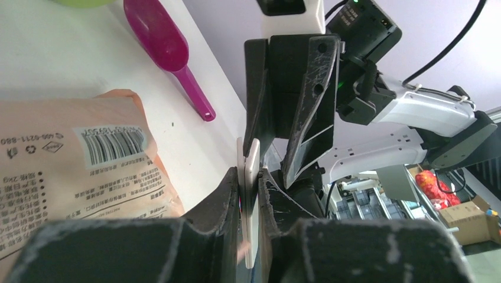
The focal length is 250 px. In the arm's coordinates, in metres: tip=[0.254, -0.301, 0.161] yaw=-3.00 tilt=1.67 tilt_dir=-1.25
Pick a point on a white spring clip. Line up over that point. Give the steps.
White spring clip: at (250, 194)
Where the gripper would land: (75, 242)
Error right in the picture ≈ 0.004 m
Error up in the picture ≈ -0.013 m, after correcting for the viewing angle (in raw pixels, the point is above the landing spot)
Picture right, in the arm's axes = (cos(yaw), sin(yaw)) = (cos(-3.00), sin(-3.00)) = (-0.990, -0.141)
Picture up, in the arm's axes = (-sin(yaw), cos(yaw)) = (0.141, -0.990)
Move = error right × picture right + error up × picture up = 0.004 × (-0.990, -0.141) + (-0.013) × (0.141, -0.990) = (-0.006, 0.012) m
Goal = tip + move = (0.254, -0.301) + (-0.006, 0.012) = (0.248, -0.289) m
Distance to move = √((-0.006)² + 0.012²) = 0.013 m
Lined up before the move (within 0.02 m)? 0.013 < 0.02, so yes
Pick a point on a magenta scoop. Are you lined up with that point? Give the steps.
Magenta scoop: at (159, 35)
Where the gripper would land: (75, 242)
Error right in the picture ≈ -0.064 m, after correcting for the viewing angle (in raw pixels, the point is right of the landing spot)
Error up in the picture ≈ 0.286 m
Picture right, in the arm's axes = (cos(yaw), sin(yaw)) = (cos(-3.00), sin(-3.00)) = (-0.990, -0.141)
Picture up, in the arm's axes = (-sin(yaw), cos(yaw)) = (0.141, -0.990)
Move = error right × picture right + error up × picture up = -0.064 × (-0.990, -0.141) + 0.286 × (0.141, -0.990) = (0.104, -0.274) m
Goal = tip + move = (0.254, -0.301) + (0.104, -0.274) = (0.358, -0.575) m
Distance to move = √(0.104² + (-0.274)²) = 0.293 m
Lined up (within 0.02 m)? 0.293 ≥ 0.02, so no
